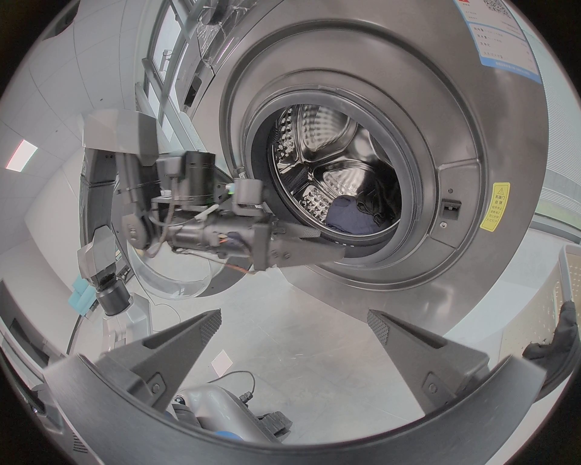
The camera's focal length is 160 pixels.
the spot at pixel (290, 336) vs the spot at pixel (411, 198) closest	spot at pixel (411, 198)
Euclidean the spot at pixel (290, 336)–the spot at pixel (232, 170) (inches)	22.7
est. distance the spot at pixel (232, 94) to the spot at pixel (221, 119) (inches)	2.6
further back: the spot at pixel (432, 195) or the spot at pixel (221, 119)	spot at pixel (221, 119)
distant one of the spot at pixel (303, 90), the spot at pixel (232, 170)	spot at pixel (232, 170)
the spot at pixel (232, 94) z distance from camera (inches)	7.6
